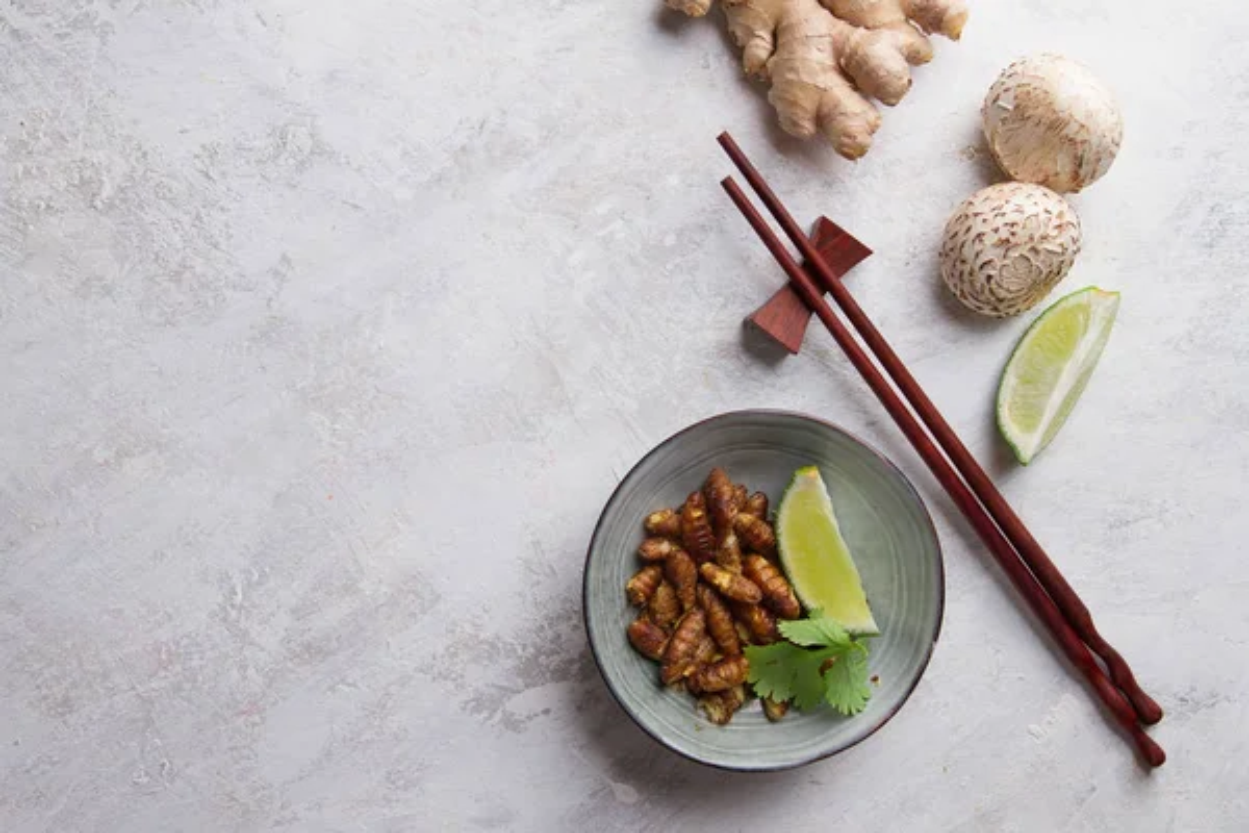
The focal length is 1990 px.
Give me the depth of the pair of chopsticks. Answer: 24.7 in
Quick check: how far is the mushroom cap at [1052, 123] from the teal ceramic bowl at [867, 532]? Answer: 5.5 in
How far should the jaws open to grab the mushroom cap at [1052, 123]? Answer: 1.8 in
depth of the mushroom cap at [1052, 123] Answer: 24.6 in
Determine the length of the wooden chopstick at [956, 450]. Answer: 9.1 in
